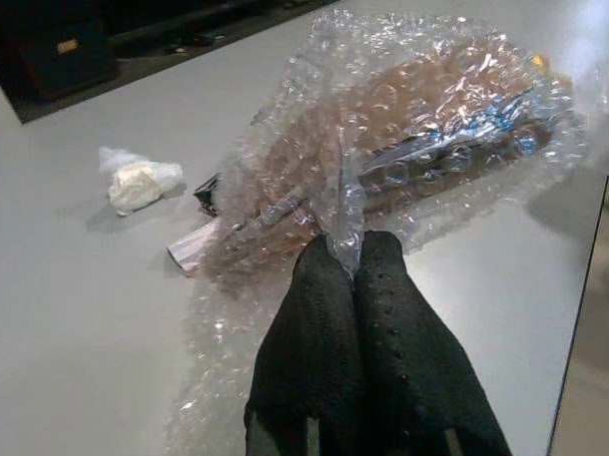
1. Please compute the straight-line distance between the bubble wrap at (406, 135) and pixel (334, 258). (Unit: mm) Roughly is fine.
37 mm
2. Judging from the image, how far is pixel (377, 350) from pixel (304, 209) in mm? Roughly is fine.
53 mm
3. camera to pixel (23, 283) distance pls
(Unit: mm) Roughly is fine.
297 mm
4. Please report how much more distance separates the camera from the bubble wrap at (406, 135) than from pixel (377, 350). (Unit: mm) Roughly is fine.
38 mm
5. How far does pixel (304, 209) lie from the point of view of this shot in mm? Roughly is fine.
106 mm
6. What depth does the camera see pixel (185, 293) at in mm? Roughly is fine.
262 mm
